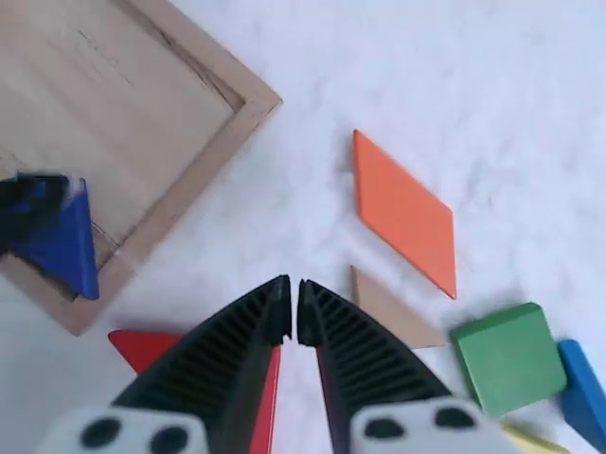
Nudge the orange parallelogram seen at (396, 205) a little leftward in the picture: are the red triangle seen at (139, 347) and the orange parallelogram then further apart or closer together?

Closer together

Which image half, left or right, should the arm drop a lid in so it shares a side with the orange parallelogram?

Right

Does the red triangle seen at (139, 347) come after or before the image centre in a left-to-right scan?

Before

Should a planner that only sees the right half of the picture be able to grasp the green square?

Yes

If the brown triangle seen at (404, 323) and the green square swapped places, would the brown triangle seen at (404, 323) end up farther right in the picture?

Yes

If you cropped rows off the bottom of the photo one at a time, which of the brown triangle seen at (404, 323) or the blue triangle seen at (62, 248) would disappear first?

The brown triangle

